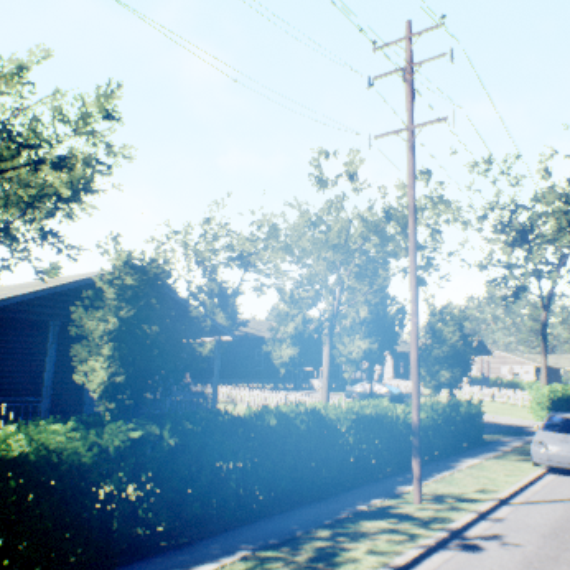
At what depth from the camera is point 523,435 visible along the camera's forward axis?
83.2ft

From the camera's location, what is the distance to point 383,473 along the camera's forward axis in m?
15.3

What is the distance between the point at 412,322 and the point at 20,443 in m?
8.23

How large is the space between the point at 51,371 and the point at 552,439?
16007mm

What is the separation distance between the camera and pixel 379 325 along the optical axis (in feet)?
90.3

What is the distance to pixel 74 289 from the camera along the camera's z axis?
1852 cm

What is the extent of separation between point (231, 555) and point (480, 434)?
16.6 meters

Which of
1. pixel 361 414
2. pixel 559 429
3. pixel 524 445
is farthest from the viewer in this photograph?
pixel 524 445

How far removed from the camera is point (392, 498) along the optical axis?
39.7 feet

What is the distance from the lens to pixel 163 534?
886 centimetres

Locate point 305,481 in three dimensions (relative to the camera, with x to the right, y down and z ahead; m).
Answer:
(0.51, 4.38, 11.77)

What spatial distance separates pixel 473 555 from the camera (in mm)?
8558

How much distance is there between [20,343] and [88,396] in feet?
12.7

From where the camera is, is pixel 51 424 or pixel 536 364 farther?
pixel 536 364

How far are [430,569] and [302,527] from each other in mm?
2630

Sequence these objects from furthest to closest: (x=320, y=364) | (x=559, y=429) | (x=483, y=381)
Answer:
1. (x=483, y=381)
2. (x=320, y=364)
3. (x=559, y=429)

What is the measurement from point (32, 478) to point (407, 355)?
59.1 meters

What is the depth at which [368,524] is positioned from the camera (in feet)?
32.7

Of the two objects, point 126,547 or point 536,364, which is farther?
point 536,364

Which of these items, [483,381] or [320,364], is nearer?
[320,364]

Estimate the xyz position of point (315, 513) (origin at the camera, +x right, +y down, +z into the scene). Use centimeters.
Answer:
(67, 468, 1086)

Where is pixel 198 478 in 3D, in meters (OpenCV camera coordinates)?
(-1.51, 3.50, 9.72)

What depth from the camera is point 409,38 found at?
1339cm
